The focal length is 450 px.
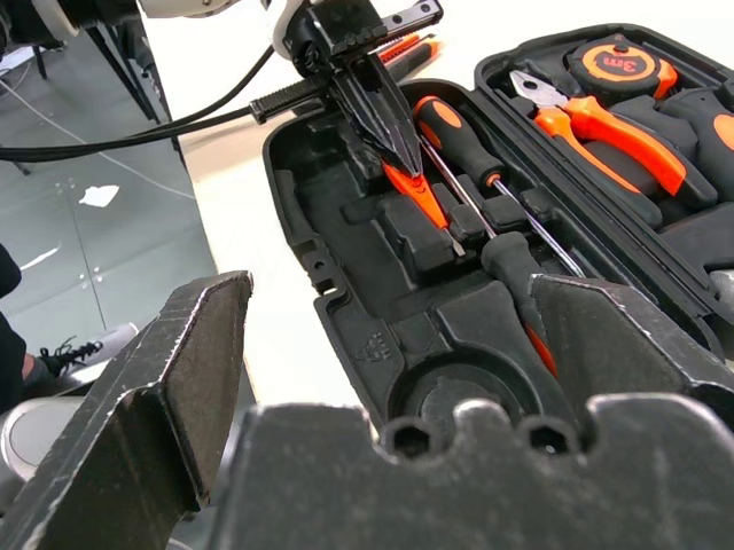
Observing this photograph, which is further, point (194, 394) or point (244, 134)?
point (244, 134)

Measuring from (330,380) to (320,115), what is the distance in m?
0.175

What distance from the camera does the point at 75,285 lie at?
1.190 m

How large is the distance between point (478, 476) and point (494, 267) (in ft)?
0.605

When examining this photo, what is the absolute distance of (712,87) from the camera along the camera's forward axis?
0.917 feet

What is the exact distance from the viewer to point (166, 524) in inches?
2.44

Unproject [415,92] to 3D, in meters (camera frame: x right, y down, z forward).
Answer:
(0.036, -0.122, 0.303)

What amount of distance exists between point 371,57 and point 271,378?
189 millimetres

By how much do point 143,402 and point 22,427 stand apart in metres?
0.362

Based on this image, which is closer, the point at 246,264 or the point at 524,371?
the point at 524,371

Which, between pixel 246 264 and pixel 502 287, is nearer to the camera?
pixel 502 287

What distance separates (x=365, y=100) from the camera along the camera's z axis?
0.261 meters

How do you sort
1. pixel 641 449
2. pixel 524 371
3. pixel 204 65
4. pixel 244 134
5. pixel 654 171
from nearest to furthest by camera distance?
pixel 641 449 → pixel 524 371 → pixel 654 171 → pixel 244 134 → pixel 204 65

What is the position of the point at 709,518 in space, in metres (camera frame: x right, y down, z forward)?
(0.032, 0.023, 0.041)

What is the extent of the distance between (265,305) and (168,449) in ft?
0.592

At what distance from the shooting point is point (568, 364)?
8.8 cm

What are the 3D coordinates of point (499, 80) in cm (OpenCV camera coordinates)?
(9.5, -13.4, 31.4)

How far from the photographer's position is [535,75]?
0.309 meters

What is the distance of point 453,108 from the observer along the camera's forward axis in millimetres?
290

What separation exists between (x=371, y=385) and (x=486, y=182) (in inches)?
5.46

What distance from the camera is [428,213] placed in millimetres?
245

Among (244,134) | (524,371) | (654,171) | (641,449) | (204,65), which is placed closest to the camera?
(641,449)

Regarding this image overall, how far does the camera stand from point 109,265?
4.008 ft
